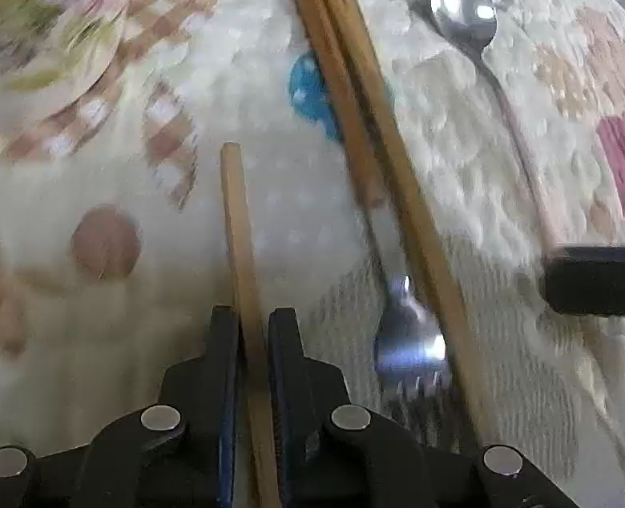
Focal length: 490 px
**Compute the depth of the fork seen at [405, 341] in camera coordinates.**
5.7 in.

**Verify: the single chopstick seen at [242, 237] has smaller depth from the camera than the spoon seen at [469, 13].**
Yes.

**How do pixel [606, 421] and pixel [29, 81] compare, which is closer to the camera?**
Pixel [29, 81].

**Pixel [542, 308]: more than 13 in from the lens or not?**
No.

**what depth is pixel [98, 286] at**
4.7 in.

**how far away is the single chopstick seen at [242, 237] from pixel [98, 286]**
1.7 in.

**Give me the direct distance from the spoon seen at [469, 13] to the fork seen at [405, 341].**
5.8 in.

